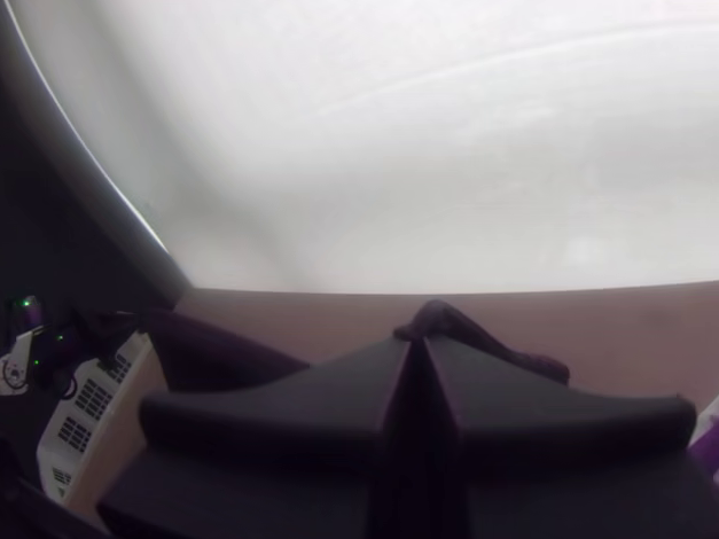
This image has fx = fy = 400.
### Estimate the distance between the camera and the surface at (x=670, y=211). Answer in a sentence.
It's 365 millimeters away.

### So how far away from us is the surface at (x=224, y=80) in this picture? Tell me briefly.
Approximately 532 millimeters.

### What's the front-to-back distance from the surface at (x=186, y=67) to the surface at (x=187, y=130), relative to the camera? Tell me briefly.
Close to 106 millimeters.

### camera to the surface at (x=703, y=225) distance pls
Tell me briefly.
Maybe 348 millimeters.

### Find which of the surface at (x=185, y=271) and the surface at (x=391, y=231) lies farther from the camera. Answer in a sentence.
The surface at (x=185, y=271) is further.

